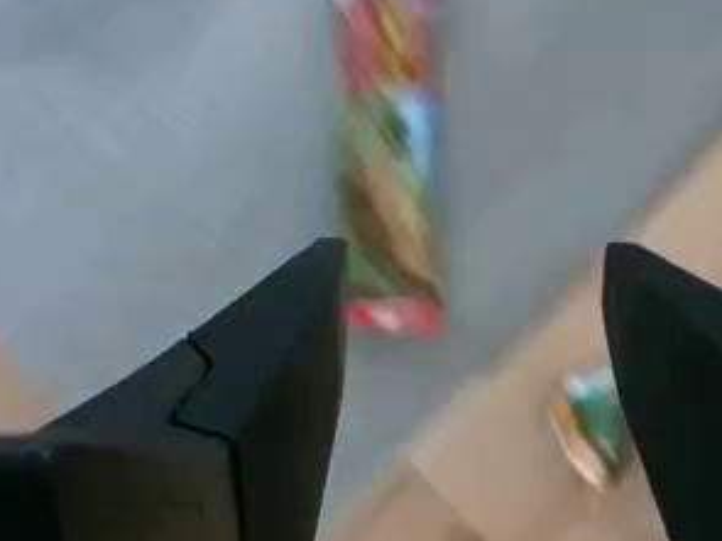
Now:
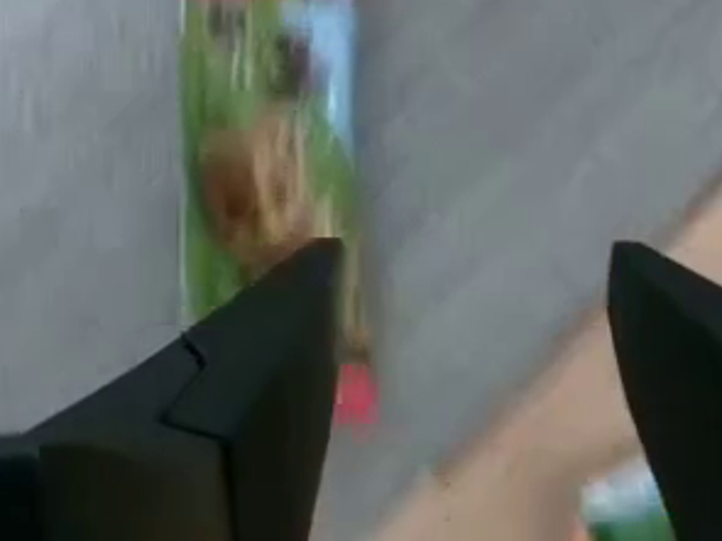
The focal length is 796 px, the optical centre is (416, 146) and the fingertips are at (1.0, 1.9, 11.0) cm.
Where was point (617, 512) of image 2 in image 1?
[587, 395]
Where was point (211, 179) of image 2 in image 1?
[350, 188]
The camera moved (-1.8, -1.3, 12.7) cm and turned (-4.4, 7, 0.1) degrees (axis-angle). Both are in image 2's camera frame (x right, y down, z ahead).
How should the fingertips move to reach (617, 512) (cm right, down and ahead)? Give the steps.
In image 1: (587, 395)
Lens distortion: small
Without the rotation = (587, 395) rotated by (4.4, -7, -0.1) degrees = (485, 325)
Parallax in y = 325 − 512 = -187 px
Pixels from centre = 325 − 146 = 179 px
Depth = (focal length × move down − pixels from centre × move ahead) ÷ parallax = (796 × (-1.3) − 179 × 12.7) ÷ (-187) = (-1034.8 − 2273.3) ÷ (-187) = -3308.1 ÷ (-187) = 17.7 cm
Right of the camera = (x − centre x) × depth ÷ focal length = (617 − 416) × 17.7 ÷ 796 = 4.5 cm
Down from the camera = (y − centre y) × depth ÷ focal length = (512 − 146) × 17.7 ÷ 796 = 8.1 cm
From the fingertips = (right, down, depth) − fingertips = (4.5, 8.1, 17.7) − (1.0, 1.9, 11.0) = (3.5, 6.2, 6.7) cm
Between the fingers? no
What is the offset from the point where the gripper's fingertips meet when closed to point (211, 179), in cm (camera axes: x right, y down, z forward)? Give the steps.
In image 1: (350, 188)
Lens distortion: small
Without the rotation = (350, 188) rotated by (4.4, -7, -0.1) degrees = (251, 127)
Parallax in y = 127 − 179 = -52 px
Pixels from centre = 127 − 146 = -19 px
Depth = (focal length × move down − pixels from centre × move ahead) ÷ parallax = (796 × (-1.3) − (-19) × 12.7) ÷ (-52) = (-1034.8 − (-241.3)) ÷ (-52) = -793.5 ÷ (-52) = 15.3 cm
Right of the camera = (x − centre x) × depth ÷ focal length = (211 − 416) × 15.3 ÷ 796 = -3.9 cm
Down from the camera = (y − centre y) × depth ÷ focal length = (179 − 146) × 15.3 ÷ 796 = 0.6 cm
From the fingertips = (right, down, depth) − fingertips = (-3.9, 0.6, 15.3) − (1.0, 1.9, 11.0) = (-4.9, -1.3, 4.3) cm
Between the fingers? no
